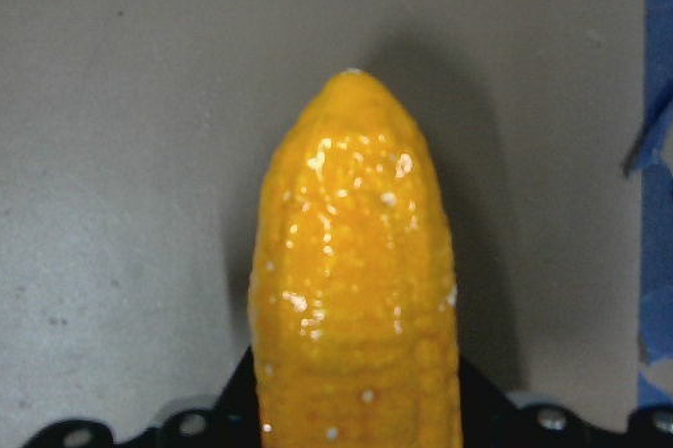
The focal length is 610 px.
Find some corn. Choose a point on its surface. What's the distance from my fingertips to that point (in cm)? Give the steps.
Where the fingertips would meet: pixel (346, 364), depth ~ 16.0 cm
Corn: pixel (352, 292), depth ~ 10.7 cm
Ahead = object depth - fingertip depth = 10.7 - 16.0 = -5.3 cm
Right of the fingertips ~ -0.3 cm
Down from the fingertips ~ -3.2 cm
Distance = sqrt(ahead**2 + right**2 + down**2) = sqrt((-5.3)**2 + (-0.3)**2 + (-3.2)**2) = 6.2 cm
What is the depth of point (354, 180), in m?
0.11
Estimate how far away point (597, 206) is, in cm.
13.9
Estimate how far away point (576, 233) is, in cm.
14.0
